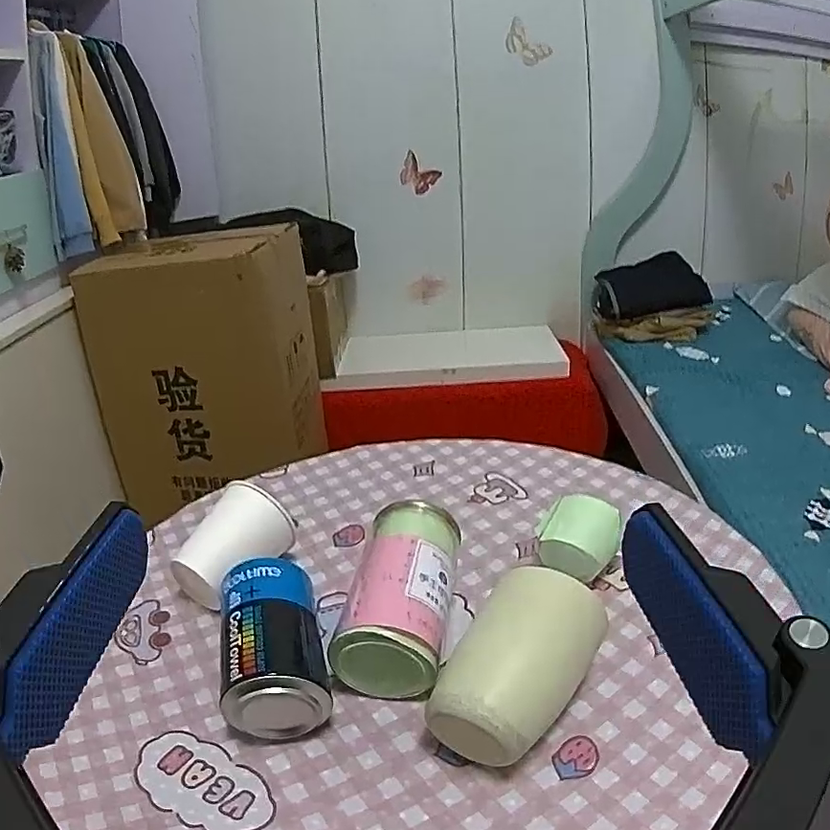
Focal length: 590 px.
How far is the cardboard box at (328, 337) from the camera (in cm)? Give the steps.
Actual size ≈ 27.9 cm
Edge pixels: (328, 274), (328, 378)
Size in pixels = 378 - 274 = 104 px
Distance = focal length * actual size / size in pixels = 590 * 27.9 / 104 = 158.3 cm
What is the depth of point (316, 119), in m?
1.650
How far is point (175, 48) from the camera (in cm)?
151.4
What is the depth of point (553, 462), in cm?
56.0
